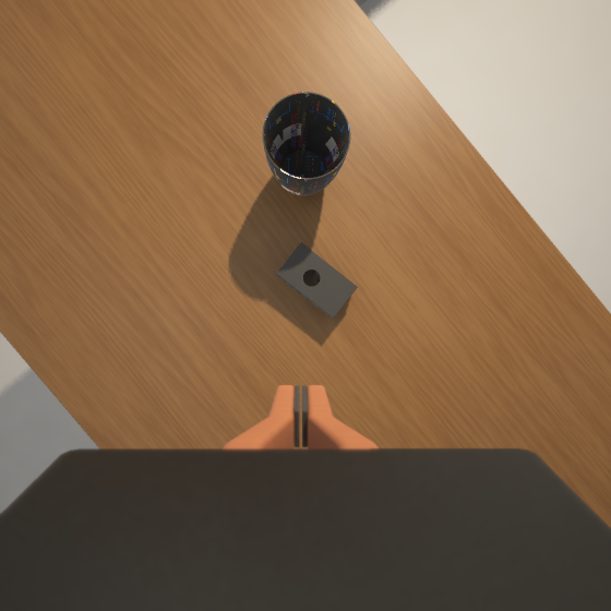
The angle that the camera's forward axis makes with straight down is 3°.
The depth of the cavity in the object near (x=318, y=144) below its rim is 10.5 centimeters.
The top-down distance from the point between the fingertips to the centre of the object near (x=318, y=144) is 23.0 centimeters.
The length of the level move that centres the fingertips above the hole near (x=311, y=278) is 8.6 centimeters.
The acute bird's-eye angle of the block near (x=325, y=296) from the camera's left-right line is 38°.
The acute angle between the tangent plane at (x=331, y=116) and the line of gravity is 2°.
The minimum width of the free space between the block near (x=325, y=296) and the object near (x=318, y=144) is 5.9 centimeters.
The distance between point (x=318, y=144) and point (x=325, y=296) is 20.0 centimeters.
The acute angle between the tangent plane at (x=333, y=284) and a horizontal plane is 0°.
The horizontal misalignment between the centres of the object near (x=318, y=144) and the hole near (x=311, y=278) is 14.6 centimeters.
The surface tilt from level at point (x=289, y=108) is 88°.
